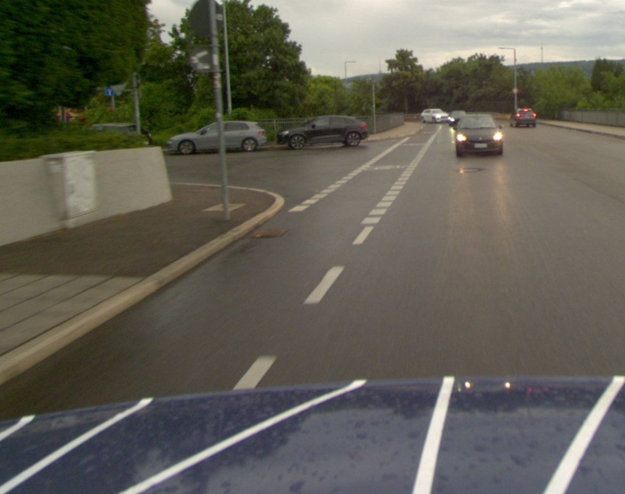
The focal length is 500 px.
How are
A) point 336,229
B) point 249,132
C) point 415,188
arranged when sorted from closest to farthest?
point 336,229 → point 415,188 → point 249,132

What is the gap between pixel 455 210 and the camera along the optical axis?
28.9 feet

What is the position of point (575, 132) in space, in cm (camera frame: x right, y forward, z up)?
(1596, 2749, 646)

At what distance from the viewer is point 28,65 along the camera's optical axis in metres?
7.76

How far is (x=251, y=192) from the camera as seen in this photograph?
1333cm

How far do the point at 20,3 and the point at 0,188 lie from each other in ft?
7.54

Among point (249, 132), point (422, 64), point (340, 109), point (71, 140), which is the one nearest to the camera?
point (71, 140)

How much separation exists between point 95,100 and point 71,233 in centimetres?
271

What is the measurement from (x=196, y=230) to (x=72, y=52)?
10.7 feet

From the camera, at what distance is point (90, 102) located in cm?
945

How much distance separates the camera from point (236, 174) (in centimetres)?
1711

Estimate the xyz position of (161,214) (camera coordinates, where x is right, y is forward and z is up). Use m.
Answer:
(-2.46, 9.94, 0.65)

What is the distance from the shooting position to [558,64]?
64.6m

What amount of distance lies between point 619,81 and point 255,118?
34581 mm

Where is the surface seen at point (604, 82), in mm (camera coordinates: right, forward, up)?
(29318, 43874, 15705)

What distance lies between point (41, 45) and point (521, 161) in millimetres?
12324

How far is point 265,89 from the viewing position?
29.2 m

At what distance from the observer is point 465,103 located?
2681 inches

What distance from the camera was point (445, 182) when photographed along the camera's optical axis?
1197 cm

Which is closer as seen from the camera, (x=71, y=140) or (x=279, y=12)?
(x=71, y=140)

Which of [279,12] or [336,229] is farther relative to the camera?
[279,12]

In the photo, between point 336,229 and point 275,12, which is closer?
point 336,229

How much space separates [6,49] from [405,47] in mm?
69667
